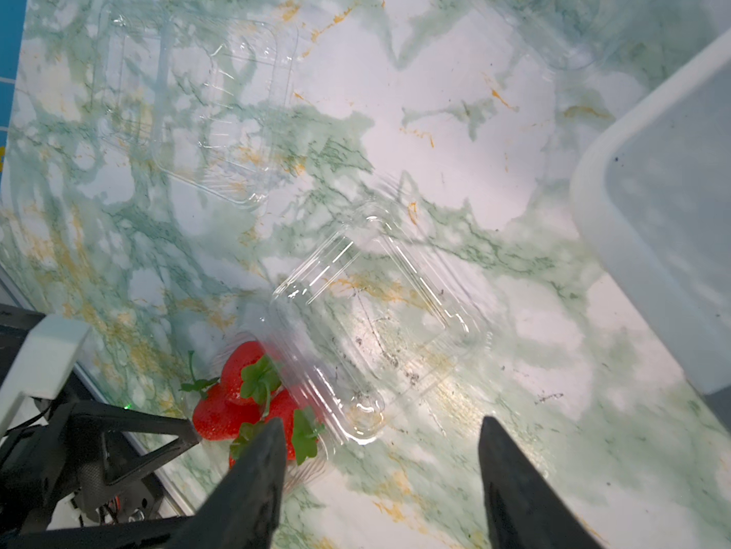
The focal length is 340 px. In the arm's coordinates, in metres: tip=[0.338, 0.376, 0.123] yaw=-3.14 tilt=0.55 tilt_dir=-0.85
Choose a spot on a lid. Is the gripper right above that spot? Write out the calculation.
Lid: pixel (373, 322)
Spot straight below the gripper: (444, 325)
Gap right in the picture ≈ -0.044 m
Gap up in the picture ≈ -0.003 m
Picture right, in the arm's axes = (cos(yaw), sin(yaw)) = (cos(-3.14), sin(-3.14)) = (-1.000, -0.002)
Picture up, in the arm's axes = (-sin(yaw), cos(yaw)) = (0.002, -1.000)
Move = gap right * picture right + gap up * picture up = -0.044 * (-1.000, -0.002) + (-0.003) * (0.002, -1.000) = (0.044, 0.003) m
Goal = tip + move = (0.338, 0.376) + (0.044, 0.003) = (0.382, 0.379) m
Length of the move = sqrt(0.044^2 + 0.003^2) = 0.044 m
Lined up (within 0.02 m)? 0.044 >= 0.02, so no
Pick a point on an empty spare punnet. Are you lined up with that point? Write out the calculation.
Empty spare punnet: pixel (202, 98)
Spot straight below the gripper: (444, 325)
Gap right in the picture ≈ -0.181 m
Gap up in the picture ≈ 0.137 m
Picture right, in the arm's axes = (cos(yaw), sin(yaw)) = (cos(-3.14), sin(-3.14)) = (-1.000, -0.002)
Picture up, in the arm's axes = (-sin(yaw), cos(yaw)) = (0.002, -1.000)
Move = gap right * picture right + gap up * picture up = -0.181 * (-1.000, -0.002) + 0.137 * (0.002, -1.000) = (0.181, -0.137) m
Goal = tip + move = (0.338, 0.376) + (0.181, -0.137) = (0.519, 0.239) m
Length of the move = sqrt(0.181^2 + (-0.137)^2) = 0.227 m
Lined up (within 0.02 m)? 0.227 >= 0.02, so no
